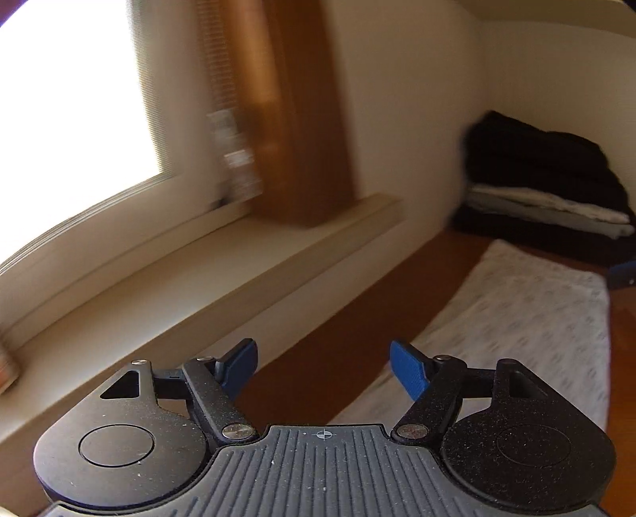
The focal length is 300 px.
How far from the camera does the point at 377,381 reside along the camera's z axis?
201mm

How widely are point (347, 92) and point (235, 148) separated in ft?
0.399

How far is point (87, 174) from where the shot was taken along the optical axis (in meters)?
0.216

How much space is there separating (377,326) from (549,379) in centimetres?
15.8

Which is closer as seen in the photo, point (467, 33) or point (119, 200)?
point (119, 200)

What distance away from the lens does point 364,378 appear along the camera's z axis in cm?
21.6

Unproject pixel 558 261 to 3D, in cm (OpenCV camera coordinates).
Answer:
(30.8, -1.5, 30.7)

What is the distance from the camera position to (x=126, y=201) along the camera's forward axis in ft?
0.767

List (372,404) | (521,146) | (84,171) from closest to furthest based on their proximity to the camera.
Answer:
1. (372,404)
2. (84,171)
3. (521,146)

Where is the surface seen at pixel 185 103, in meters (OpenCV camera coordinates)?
(-0.141, -0.171, 0.242)

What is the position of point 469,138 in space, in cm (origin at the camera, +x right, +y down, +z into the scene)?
(26.0, -24.2, 45.7)

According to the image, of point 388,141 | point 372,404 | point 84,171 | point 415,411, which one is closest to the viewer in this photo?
point 415,411

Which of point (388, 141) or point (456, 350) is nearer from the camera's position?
point (456, 350)

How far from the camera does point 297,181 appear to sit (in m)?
0.247

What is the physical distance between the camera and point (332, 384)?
21.6cm

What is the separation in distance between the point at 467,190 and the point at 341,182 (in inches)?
12.97

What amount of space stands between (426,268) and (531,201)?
0.260m

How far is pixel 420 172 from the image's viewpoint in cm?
38.2

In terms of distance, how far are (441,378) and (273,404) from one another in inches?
6.24

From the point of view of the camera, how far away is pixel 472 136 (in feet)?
1.471

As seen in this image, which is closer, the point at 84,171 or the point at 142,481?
the point at 142,481

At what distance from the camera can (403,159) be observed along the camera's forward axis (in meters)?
0.348

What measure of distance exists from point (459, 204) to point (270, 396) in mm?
447
